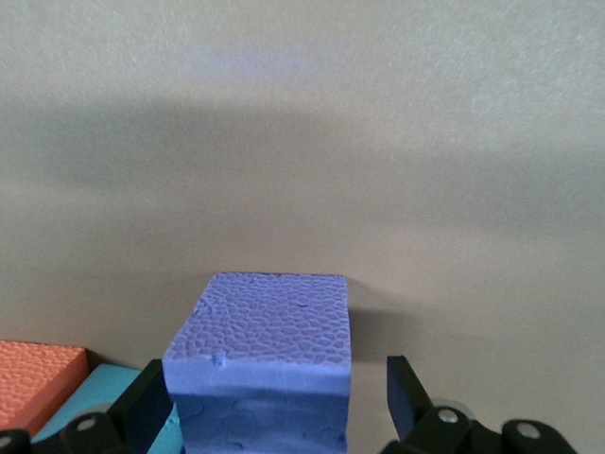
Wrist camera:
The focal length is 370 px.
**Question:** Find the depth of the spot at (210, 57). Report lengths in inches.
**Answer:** 5.4

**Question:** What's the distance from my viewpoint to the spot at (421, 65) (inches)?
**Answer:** 5.2

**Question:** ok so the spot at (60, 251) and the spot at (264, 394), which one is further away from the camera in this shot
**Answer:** spot at (60, 251)

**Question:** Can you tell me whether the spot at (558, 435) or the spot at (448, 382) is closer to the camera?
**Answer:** spot at (558, 435)

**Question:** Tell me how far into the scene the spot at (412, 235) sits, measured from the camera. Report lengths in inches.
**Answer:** 6.0

